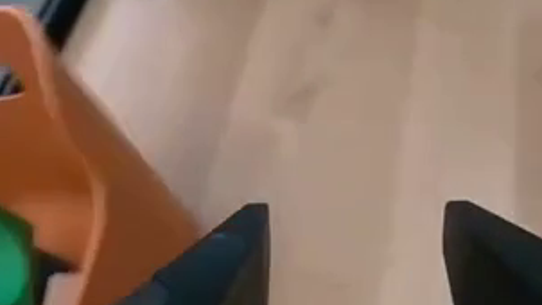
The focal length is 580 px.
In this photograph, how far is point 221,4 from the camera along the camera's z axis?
1.156ft

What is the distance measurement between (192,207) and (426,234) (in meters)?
0.114

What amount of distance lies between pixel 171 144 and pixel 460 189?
0.154m

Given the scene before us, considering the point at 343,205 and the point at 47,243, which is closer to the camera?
the point at 343,205

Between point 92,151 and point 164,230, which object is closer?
point 92,151

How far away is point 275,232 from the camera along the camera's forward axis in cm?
25.1

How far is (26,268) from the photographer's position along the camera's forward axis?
0.252 metres

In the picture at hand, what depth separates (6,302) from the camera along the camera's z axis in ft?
0.787

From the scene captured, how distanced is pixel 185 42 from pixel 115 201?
0.172 metres

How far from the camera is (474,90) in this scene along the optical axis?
24.0cm

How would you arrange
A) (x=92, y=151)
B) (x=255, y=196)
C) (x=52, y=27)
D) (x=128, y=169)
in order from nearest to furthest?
(x=92, y=151) → (x=128, y=169) → (x=255, y=196) → (x=52, y=27)

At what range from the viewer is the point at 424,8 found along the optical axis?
27.6 cm

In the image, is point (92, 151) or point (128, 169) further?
point (128, 169)

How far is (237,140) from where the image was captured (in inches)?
11.39

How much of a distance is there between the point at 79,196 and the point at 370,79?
0.515ft

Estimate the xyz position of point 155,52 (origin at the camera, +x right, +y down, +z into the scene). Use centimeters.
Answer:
(-7.0, -6.1, 35.8)

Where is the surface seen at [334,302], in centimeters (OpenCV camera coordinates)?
(2.4, 5.7, 22.2)

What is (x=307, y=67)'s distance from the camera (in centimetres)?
29.2

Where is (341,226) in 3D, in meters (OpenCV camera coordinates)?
(0.029, 0.030, 0.237)

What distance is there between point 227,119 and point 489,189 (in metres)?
0.138

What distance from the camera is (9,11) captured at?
19.5 centimetres

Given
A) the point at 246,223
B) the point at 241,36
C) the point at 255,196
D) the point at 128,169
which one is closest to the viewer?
the point at 246,223

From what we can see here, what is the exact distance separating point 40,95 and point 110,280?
8.7 centimetres
